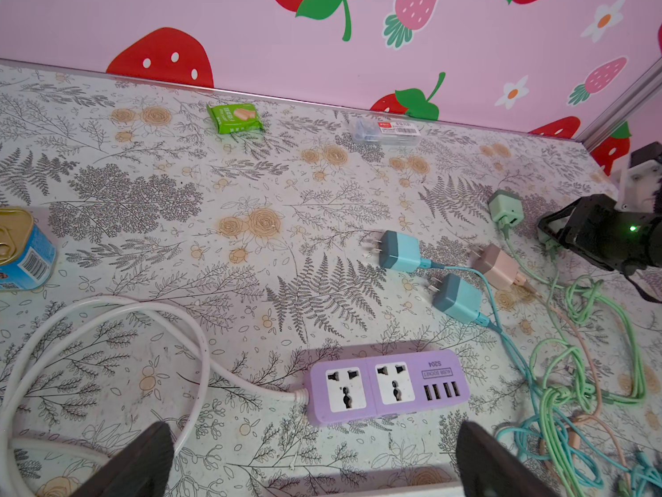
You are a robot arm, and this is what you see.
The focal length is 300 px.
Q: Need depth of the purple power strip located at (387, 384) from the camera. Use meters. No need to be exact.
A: 0.28 m
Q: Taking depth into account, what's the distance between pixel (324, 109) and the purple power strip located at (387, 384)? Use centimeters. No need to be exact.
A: 43 cm
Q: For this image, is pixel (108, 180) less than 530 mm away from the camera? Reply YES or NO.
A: YES
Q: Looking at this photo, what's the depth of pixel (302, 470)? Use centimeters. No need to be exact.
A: 25 cm
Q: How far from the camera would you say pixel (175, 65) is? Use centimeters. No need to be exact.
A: 48 cm
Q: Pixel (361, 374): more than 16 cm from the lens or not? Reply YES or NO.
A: YES
